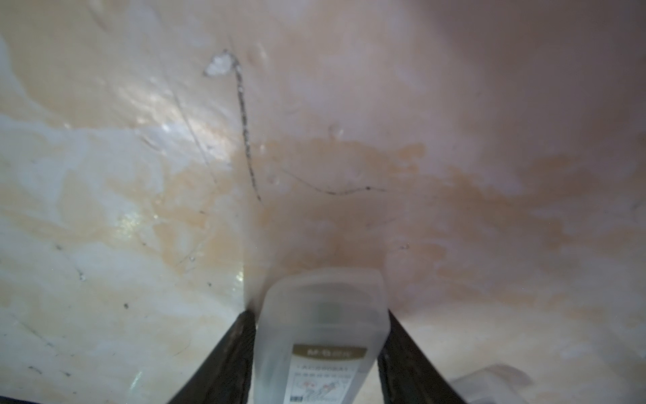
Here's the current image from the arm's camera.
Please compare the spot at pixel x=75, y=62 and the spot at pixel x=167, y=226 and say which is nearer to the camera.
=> the spot at pixel x=75, y=62
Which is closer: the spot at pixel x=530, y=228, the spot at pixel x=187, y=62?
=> It looks like the spot at pixel x=187, y=62 is nearer.
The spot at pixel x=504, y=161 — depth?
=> 6.3 centimetres or so.
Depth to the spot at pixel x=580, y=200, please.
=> The depth is 6.9 centimetres.
